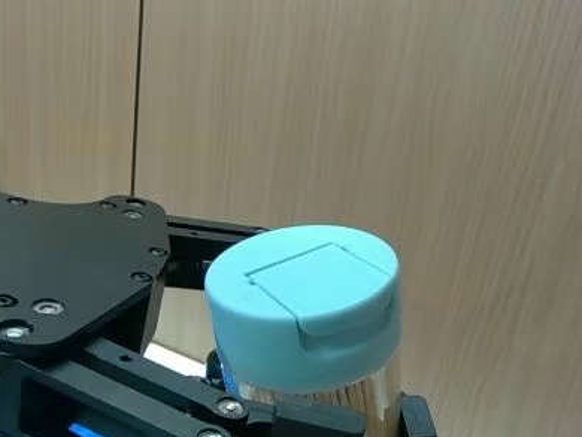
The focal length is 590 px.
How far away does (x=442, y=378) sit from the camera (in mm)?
564

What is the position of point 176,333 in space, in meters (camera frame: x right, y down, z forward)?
(-0.138, 0.140, 0.713)

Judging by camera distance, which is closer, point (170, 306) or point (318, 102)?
point (318, 102)

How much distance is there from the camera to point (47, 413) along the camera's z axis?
111 mm

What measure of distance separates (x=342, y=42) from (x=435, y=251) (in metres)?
0.211

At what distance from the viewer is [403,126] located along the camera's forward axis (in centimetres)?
53.3

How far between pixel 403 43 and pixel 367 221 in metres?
0.166

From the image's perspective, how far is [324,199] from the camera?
585mm

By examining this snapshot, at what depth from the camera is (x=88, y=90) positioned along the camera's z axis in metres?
0.698

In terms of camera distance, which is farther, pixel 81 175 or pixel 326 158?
pixel 81 175

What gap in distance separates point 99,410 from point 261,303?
3.7 centimetres

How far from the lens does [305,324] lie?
117 mm

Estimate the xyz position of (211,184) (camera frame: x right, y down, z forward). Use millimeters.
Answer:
(-87, -37, 646)

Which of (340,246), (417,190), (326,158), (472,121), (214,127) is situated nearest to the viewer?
(340,246)

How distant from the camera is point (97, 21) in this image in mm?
672

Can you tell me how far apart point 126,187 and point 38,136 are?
5.94 inches

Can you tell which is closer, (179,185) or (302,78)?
(302,78)

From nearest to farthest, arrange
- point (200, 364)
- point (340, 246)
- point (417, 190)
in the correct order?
point (340, 246) < point (417, 190) < point (200, 364)

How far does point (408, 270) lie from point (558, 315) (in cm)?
13.8

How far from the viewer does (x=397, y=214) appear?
55.2cm

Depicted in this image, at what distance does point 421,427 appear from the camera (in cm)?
14.3

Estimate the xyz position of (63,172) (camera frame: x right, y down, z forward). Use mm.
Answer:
(-285, -58, 746)

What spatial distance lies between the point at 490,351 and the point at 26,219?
47.6cm
